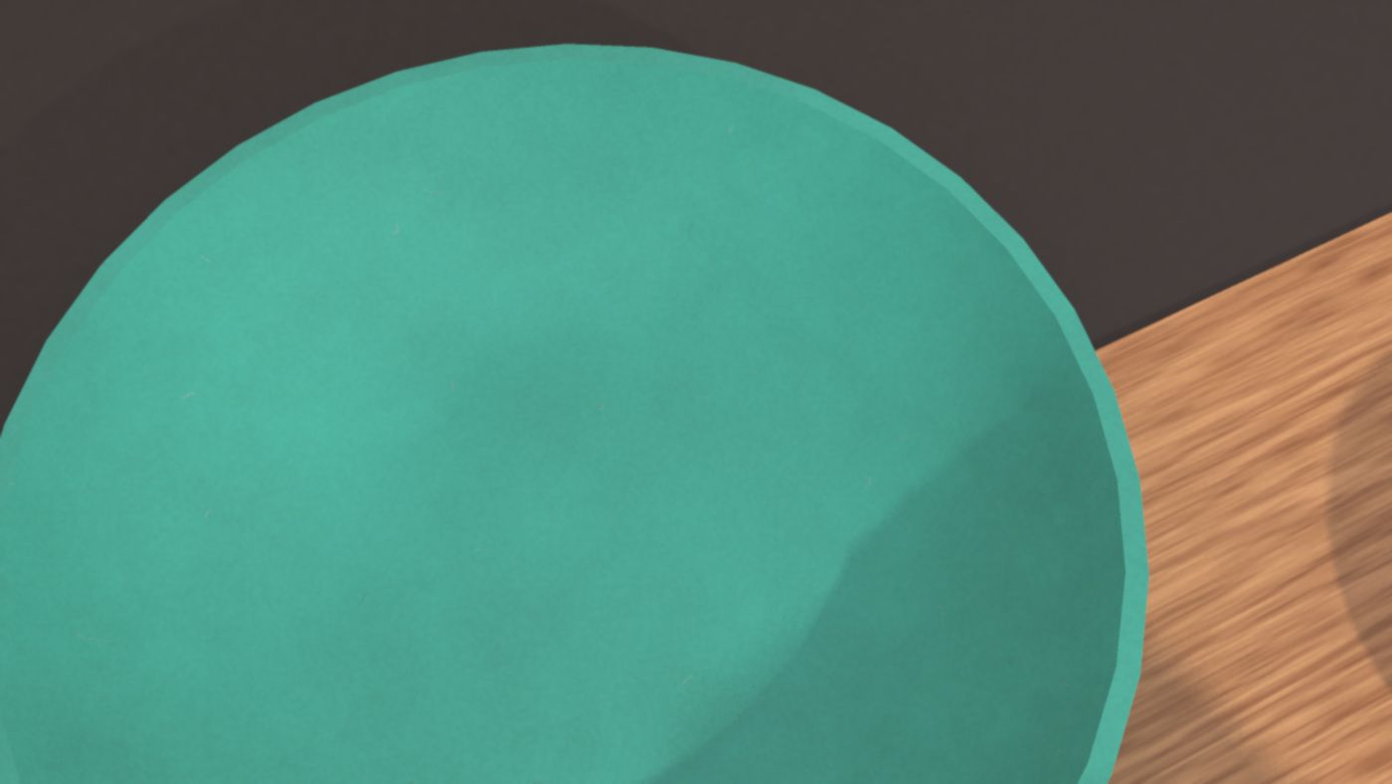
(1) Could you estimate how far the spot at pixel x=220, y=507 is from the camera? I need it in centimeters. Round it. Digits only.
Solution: 21
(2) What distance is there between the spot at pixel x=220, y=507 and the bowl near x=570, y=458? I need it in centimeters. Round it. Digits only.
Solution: 5
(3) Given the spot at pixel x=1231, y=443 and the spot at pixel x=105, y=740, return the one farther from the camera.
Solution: spot at pixel x=1231, y=443
